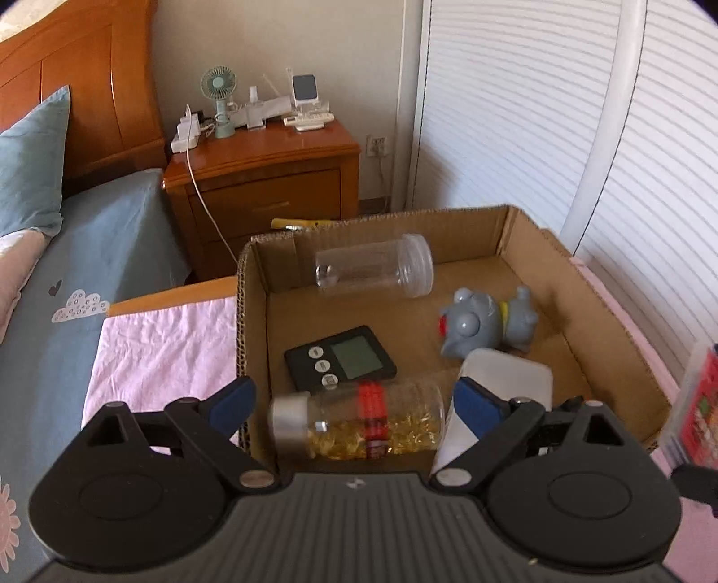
Locate the capsule bottle with one point. -> (359, 419)
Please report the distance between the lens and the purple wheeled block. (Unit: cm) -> not in view
From where this photo was taken, how far away is point (473, 51), in cm? -> 67
